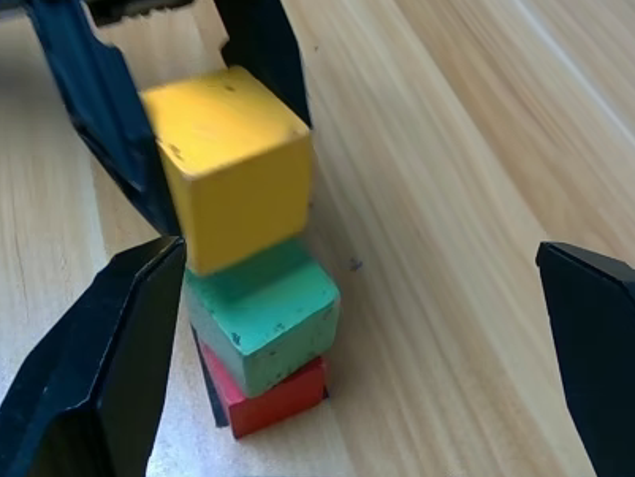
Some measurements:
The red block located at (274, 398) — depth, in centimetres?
Roughly 24.4 cm
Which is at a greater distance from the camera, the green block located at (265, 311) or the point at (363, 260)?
The point at (363, 260)
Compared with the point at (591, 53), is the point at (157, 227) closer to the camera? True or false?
True
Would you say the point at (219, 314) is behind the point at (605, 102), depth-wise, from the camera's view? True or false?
False
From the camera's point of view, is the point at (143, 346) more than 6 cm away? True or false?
True
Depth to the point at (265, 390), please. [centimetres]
Roughly 23.6 cm
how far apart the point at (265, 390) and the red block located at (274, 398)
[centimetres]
Roughly 1.0 cm
